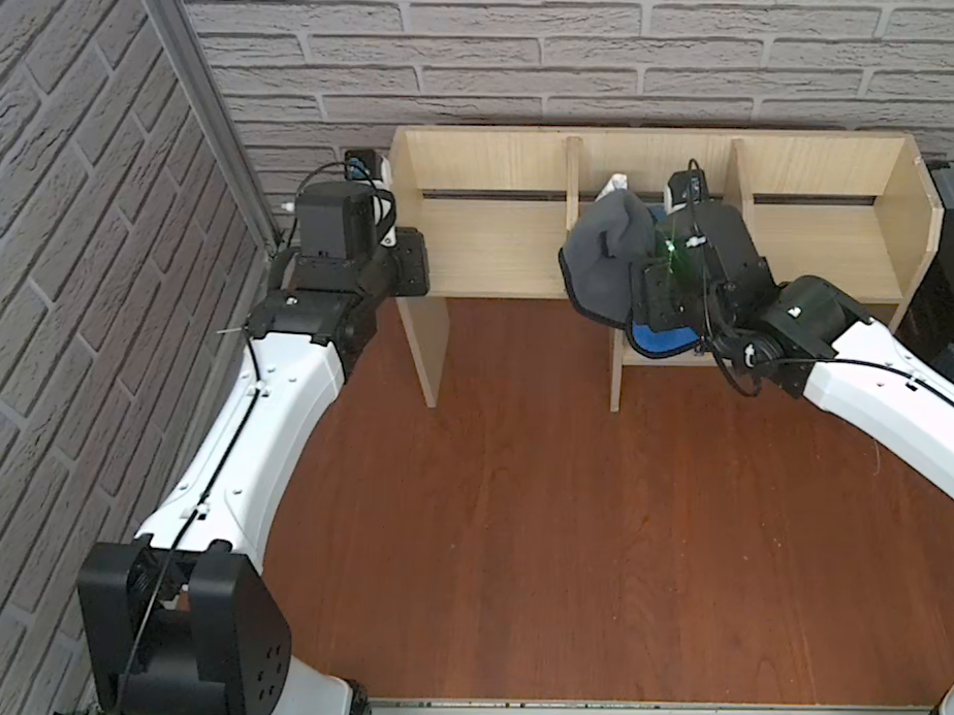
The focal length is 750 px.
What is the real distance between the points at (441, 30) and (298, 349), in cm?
59.6
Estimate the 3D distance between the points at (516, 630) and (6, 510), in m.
0.519
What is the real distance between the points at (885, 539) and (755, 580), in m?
0.174
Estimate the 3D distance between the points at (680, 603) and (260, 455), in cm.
55.4
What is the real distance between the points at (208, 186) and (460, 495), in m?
0.588
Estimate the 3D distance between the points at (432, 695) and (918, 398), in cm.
61.0
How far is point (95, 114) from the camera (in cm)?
82.6
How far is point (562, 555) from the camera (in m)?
0.902
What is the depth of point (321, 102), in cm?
107.5
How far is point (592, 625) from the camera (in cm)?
84.6
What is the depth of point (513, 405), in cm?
103.1
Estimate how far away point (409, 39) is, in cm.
100.4
